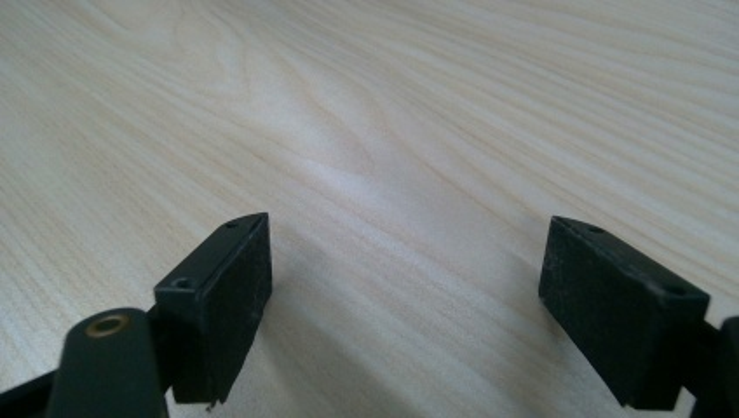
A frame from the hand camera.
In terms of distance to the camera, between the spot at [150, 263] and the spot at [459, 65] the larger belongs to the spot at [459, 65].
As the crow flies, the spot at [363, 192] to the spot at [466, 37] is 0.087 meters.
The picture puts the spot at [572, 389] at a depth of 0.093 meters.
